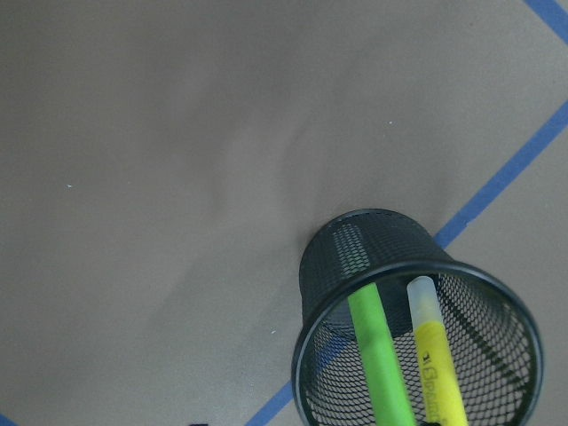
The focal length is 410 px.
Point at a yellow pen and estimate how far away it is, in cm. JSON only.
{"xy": [438, 379], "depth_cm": 15.9}
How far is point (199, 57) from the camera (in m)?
0.216
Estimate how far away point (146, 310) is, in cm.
25.1
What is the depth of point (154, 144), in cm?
22.7
